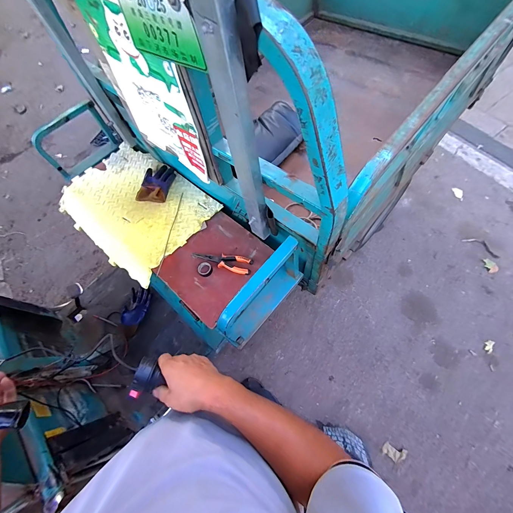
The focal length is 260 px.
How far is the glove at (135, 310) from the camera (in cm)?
116.8
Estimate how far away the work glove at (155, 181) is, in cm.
93.8
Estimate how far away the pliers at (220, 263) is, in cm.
79.0
